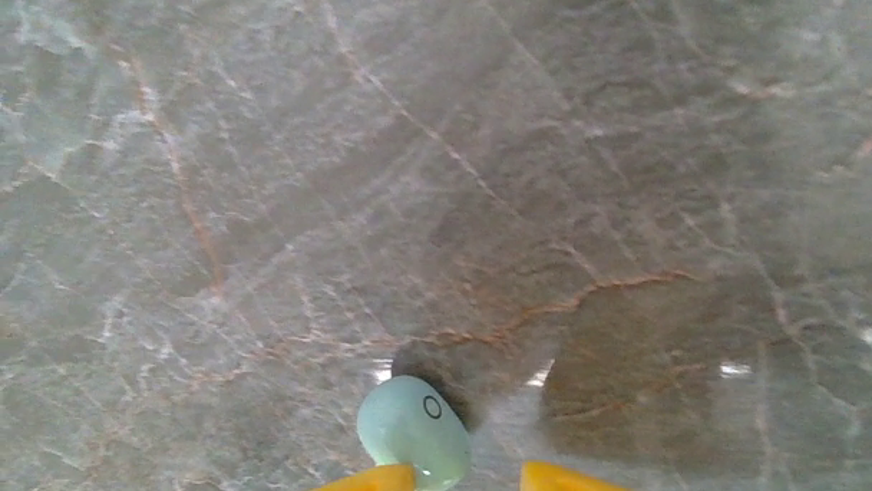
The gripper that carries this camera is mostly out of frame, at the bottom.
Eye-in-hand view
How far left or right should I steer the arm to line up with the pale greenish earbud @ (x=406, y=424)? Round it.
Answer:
1 cm left, more or less.
